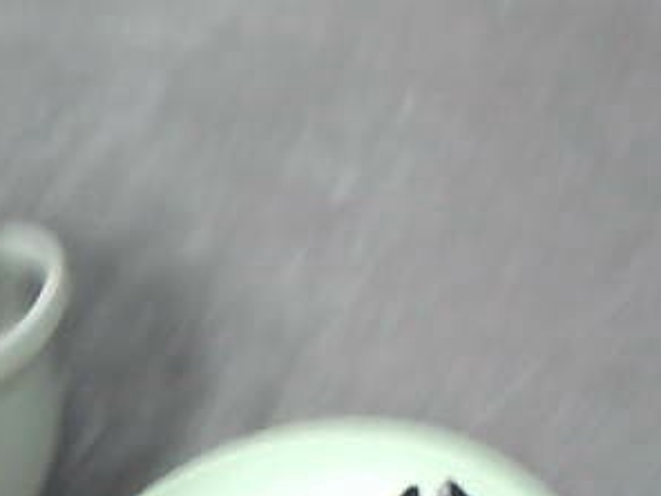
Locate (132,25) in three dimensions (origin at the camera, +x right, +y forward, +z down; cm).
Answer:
(-14.0, 75.5, -15.8)

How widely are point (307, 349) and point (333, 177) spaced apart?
14.0 centimetres

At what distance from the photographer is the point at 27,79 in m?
0.71

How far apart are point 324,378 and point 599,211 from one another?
0.595 ft

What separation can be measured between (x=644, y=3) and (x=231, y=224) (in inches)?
13.69

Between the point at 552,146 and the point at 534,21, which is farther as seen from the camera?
the point at 534,21

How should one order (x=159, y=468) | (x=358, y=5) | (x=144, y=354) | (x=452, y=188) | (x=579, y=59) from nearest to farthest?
(x=159, y=468) → (x=144, y=354) → (x=452, y=188) → (x=579, y=59) → (x=358, y=5)

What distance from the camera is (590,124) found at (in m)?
0.59

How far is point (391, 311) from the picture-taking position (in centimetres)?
48.5

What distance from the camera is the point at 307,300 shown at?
0.50 meters

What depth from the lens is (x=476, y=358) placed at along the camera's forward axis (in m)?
0.45

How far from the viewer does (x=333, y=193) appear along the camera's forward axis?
1.866 ft

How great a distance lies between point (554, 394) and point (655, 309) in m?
0.07

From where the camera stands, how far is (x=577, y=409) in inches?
16.55

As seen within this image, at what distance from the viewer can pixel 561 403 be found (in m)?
0.42

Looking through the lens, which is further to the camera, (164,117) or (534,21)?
(534,21)

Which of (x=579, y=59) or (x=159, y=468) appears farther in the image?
(x=579, y=59)

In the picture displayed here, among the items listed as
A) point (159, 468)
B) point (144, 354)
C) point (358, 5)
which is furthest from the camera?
point (358, 5)

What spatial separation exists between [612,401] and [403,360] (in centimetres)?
9.6

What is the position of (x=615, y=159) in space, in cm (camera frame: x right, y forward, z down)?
(16.1, 56.3, -5.1)

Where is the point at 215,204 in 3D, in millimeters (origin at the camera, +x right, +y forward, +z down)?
(-63, 573, -24)

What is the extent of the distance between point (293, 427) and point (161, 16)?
0.42m

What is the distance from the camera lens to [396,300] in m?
0.49
